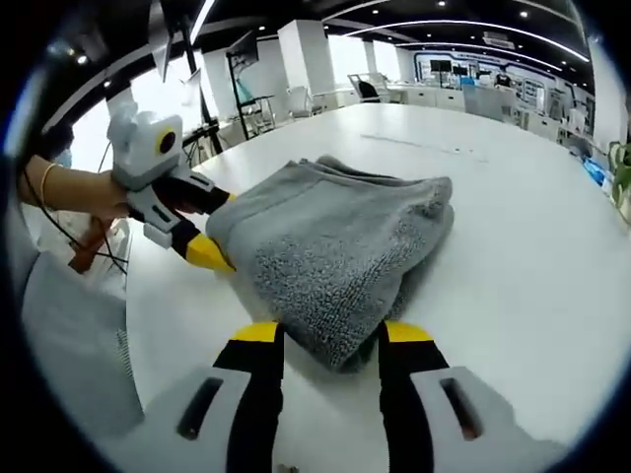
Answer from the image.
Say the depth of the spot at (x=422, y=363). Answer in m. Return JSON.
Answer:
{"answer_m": 0.062}
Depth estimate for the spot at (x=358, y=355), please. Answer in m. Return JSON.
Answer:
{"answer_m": 0.114}
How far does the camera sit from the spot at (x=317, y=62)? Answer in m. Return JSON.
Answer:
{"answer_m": 3.328}
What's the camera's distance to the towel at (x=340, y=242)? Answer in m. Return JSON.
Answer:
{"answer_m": 0.133}
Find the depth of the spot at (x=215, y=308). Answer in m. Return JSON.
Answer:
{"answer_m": 0.158}
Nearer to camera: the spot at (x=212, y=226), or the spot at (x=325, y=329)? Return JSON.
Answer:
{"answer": "spot at (x=325, y=329)"}
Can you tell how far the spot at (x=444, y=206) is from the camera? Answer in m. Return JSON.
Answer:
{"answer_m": 0.133}
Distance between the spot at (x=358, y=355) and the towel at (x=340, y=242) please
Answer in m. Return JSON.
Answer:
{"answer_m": 0.074}
